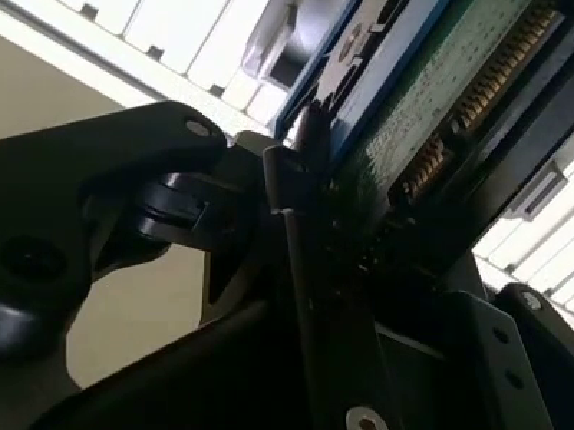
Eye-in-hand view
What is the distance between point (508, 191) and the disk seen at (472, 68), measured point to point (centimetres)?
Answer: 2.4 centimetres
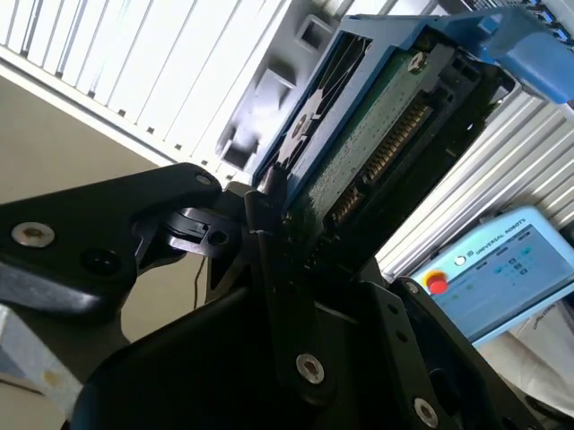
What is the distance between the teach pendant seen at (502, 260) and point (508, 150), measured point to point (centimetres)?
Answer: 17.0 centimetres
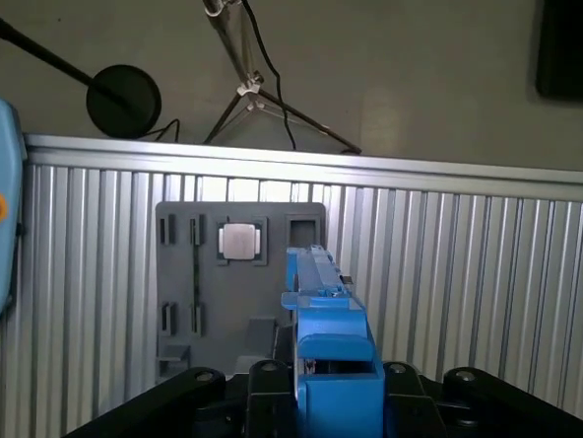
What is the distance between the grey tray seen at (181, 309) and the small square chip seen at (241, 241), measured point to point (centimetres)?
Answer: 11.5 centimetres
